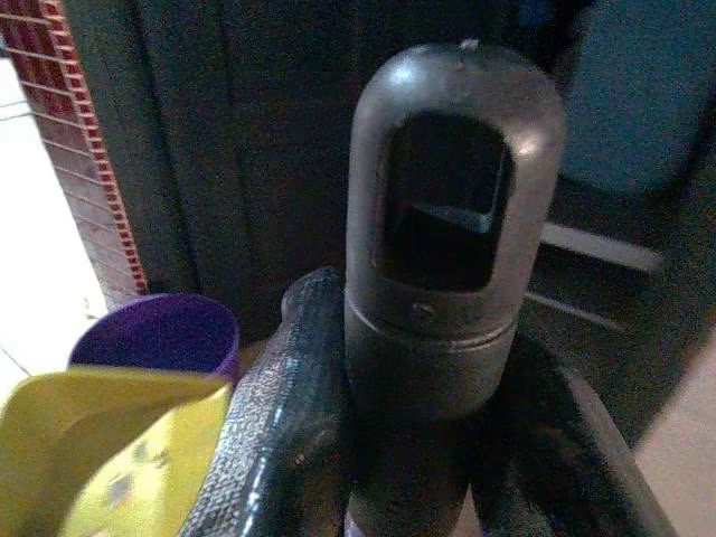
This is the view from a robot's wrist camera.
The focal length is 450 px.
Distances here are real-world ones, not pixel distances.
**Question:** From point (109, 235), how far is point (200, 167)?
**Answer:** 0.226 m.

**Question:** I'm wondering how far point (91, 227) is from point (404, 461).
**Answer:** 1.020 m.

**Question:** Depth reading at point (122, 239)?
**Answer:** 0.878 m.

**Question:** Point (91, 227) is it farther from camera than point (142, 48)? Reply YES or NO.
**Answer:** YES.

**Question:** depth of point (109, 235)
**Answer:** 0.894 m.

